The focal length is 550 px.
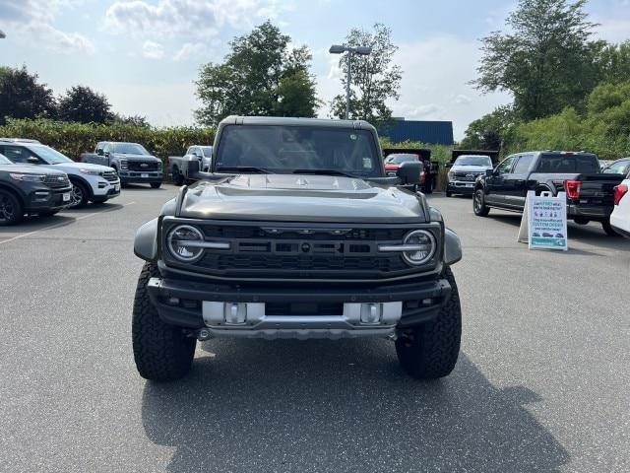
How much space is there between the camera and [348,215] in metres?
3.02

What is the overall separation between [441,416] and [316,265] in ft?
3.86

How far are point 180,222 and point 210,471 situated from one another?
4.17 feet

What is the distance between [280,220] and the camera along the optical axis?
2975 mm

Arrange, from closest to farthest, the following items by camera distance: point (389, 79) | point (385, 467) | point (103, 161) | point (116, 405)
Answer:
point (385, 467) → point (116, 405) → point (103, 161) → point (389, 79)

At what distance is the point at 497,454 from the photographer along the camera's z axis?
9.24ft

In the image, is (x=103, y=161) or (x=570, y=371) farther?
(x=103, y=161)

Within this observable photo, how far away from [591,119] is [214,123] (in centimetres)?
3676

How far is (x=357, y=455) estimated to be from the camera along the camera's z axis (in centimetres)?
278

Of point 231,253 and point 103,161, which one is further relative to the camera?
point 103,161

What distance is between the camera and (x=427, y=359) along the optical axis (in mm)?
3508

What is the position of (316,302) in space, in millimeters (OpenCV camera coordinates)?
(8, 347, 2920)

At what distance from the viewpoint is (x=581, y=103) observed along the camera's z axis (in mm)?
45906

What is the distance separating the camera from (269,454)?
2773 mm

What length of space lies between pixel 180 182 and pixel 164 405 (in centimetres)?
2021

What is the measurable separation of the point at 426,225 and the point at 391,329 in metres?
0.62

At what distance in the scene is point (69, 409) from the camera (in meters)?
3.20

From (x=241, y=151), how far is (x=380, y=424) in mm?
2588

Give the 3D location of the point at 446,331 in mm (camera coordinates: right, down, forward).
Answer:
(826, 597, 3465)

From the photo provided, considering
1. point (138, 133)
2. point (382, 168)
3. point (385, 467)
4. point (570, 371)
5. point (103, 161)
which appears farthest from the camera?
point (138, 133)

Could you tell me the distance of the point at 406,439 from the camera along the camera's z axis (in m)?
2.95

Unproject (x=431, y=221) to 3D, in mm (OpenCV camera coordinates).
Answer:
(670, -88, 3166)

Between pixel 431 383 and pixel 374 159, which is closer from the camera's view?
pixel 431 383
